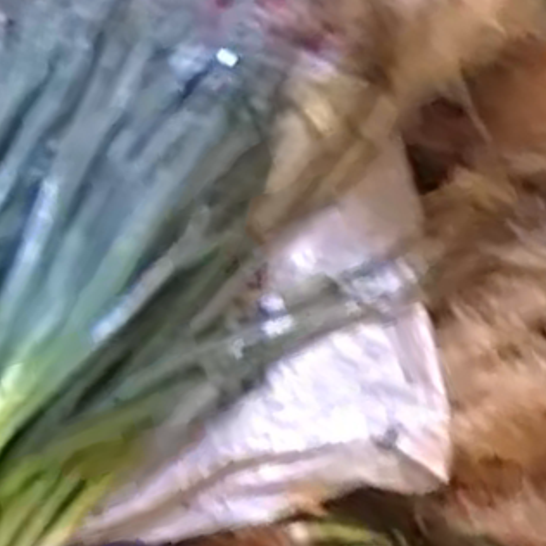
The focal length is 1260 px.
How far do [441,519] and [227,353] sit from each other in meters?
0.210

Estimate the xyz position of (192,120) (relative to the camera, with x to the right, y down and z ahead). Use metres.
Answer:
(-0.069, -0.131, 1.091)

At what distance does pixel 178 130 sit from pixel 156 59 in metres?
0.109

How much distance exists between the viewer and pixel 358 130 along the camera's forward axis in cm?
112.9

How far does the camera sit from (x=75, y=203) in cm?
96.6

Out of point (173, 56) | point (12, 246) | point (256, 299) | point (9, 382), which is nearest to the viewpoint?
point (9, 382)

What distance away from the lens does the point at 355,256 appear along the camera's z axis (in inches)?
40.63

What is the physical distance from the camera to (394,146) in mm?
1158

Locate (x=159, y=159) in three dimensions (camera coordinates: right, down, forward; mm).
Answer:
(-94, -94, 1047)

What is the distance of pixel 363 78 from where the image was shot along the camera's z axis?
1.184m

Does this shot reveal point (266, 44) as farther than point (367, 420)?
Yes

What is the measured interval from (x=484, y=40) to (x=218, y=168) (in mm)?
236

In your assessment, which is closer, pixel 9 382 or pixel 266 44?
pixel 9 382

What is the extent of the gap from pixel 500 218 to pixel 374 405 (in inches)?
7.75

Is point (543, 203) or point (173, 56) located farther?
point (173, 56)

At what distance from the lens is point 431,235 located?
101.9 cm

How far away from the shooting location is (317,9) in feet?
4.047

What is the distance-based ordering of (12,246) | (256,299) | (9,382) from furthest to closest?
1. (256,299)
2. (12,246)
3. (9,382)

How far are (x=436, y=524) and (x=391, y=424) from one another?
0.257 feet

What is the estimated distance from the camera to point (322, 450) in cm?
88.4

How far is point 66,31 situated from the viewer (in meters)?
1.157

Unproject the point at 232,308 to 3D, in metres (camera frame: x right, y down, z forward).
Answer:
(-0.033, 0.029, 1.016)

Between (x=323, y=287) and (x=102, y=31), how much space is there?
349 mm
